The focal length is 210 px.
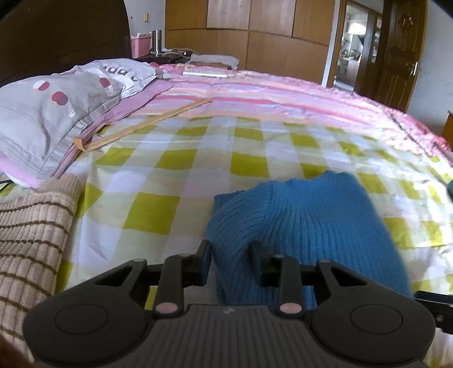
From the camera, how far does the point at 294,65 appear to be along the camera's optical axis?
1795mm

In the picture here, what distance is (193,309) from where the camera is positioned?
58mm

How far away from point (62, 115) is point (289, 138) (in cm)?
44.7

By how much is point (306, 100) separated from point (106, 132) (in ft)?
2.164

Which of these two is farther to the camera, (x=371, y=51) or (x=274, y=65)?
(x=371, y=51)

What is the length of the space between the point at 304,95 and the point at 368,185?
567 millimetres

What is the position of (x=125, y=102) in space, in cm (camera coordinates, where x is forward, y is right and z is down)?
(49.1, -28.4, -26.0)

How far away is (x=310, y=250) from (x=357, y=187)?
0.119 meters

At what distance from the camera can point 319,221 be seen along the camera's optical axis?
163 mm

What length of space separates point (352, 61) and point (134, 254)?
234.93 inches

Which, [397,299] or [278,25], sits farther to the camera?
[278,25]

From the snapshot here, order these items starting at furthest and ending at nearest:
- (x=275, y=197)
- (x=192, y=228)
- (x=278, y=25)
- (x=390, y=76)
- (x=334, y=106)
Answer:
(x=390, y=76) → (x=278, y=25) → (x=334, y=106) → (x=192, y=228) → (x=275, y=197)

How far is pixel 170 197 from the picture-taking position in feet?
0.820

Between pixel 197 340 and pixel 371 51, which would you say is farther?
pixel 371 51

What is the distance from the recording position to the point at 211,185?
0.271 meters

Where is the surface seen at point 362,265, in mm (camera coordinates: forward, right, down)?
(132, 101, 52)

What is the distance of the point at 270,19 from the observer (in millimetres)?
1480

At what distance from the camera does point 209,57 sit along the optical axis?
1.217 metres

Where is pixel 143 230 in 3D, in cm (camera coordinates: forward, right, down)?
(21.2, -9.1, 3.6)

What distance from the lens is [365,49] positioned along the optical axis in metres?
2.751

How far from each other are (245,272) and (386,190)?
0.321m

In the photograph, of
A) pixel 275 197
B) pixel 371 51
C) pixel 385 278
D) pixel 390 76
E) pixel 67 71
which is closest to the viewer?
pixel 385 278

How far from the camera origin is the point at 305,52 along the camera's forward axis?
1684 mm
